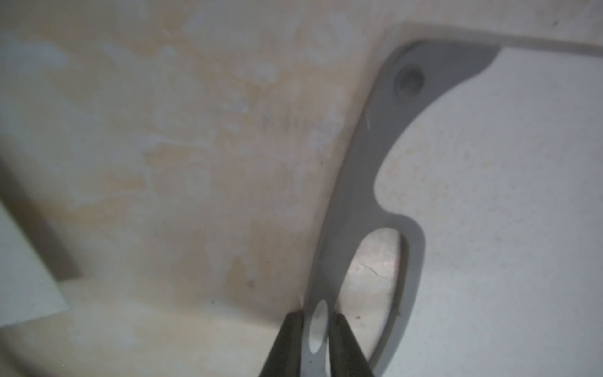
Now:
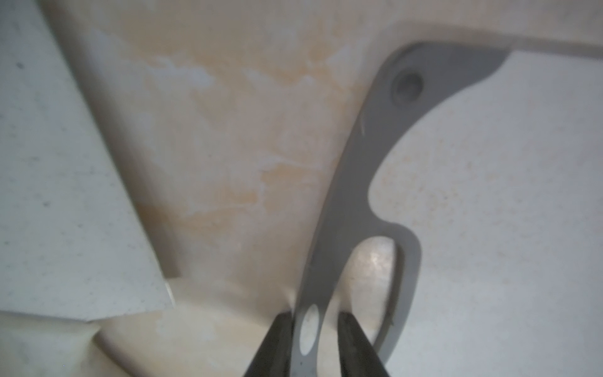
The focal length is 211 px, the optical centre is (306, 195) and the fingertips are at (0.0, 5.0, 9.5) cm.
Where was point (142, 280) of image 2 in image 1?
[28, 283]
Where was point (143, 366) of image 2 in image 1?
out of view
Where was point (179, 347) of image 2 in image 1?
[101, 354]
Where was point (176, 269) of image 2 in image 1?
[75, 269]
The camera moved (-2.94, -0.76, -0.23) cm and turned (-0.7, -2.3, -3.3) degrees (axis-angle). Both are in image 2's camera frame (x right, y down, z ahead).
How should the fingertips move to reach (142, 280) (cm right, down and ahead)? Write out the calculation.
In image 1: (28, 283)
Lens distortion: small
Corrected for the turn = (28, 283) rotated by (0.7, 2.3, 3.3) degrees = (47, 261)
Parallax in x = 47 - 142 = -95 px
Pixels from centre = 47 - 306 = -259 px
Depth = (focal length × move right - pixels from centre × move ahead) / parallax = (211 × (-2.94) - (-259) × (-0.23)) / (-95) = (-620.34 - 59.57) / (-95) = -679.91 / (-95) = 7.2 cm
Right of the camera ≈ -5.6 cm
Down from the camera ≈ 2.7 cm
From the fingertips = (right, down, depth) - fingertips = (-5.6, 2.7, 7.2) - (0.0, 5.0, 9.5) = (-5.6, -2.3, -2.3) cm
Would the fingertips close on that exact spot? no
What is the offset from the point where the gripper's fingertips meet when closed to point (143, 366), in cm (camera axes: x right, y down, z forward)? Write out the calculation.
In image 1: out of view, so can't triangulate
Depth ≈ 10.1 cm
Right of the camera ≈ -7.9 cm
Down from the camera ≈ 7.7 cm
From the fingertips = (right, down, depth) - fingertips = (-7.9, 7.7, 10.1) - (0.0, 5.0, 9.5) = (-7.9, 2.7, 0.6) cm
Would the fingertips close on that exact spot? no
